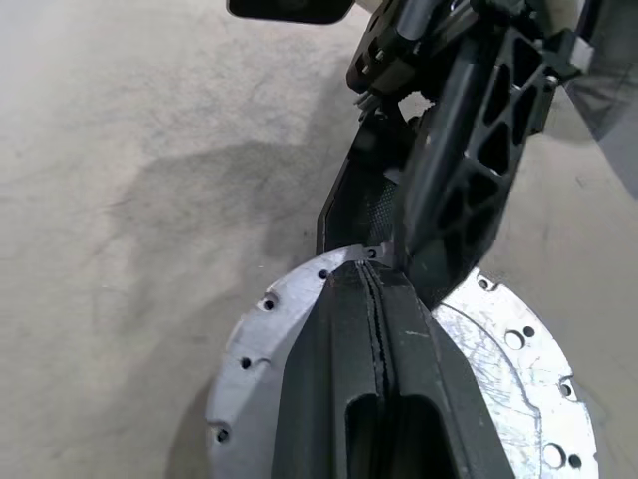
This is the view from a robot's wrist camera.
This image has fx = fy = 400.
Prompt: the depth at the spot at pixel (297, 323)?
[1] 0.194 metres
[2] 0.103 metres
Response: 2

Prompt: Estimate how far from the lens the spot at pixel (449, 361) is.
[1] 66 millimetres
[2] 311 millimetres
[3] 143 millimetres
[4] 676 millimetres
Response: 1

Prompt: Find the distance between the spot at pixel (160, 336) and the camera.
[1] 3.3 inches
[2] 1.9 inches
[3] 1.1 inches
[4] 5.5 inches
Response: 4

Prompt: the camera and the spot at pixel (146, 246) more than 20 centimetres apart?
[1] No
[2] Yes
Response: 1

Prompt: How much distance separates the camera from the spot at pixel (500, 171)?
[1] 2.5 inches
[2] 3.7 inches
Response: 2

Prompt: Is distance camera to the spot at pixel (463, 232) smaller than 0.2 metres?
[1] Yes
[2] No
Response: 1

